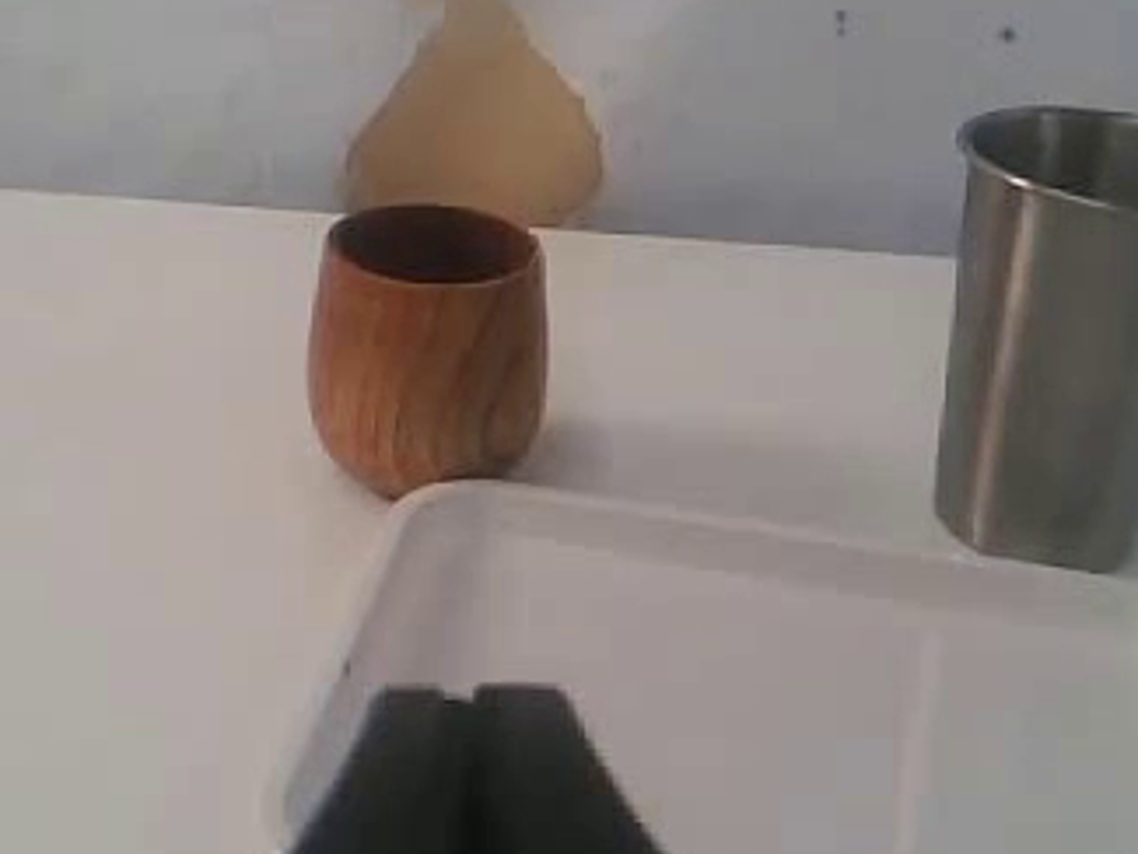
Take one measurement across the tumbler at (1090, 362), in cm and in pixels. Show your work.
True size ≈ 13.0 cm
Edges: (1058, 566), (1129, 117)
Size in the image = √((1129 - 1058)² + (566 - 117)²) = 455 px
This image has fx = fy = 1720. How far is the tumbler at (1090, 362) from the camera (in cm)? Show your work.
Distance = focal length · true size / size in the image = 1720 · 13.0 / 455 = 49.1 cm
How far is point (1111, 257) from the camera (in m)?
0.437
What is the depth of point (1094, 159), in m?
0.495
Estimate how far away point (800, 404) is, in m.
0.607
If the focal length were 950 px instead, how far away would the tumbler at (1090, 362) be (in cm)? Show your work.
Distance = focal length · true size / size in the image = 950 · 13.0 / 455 = 27.1 cm
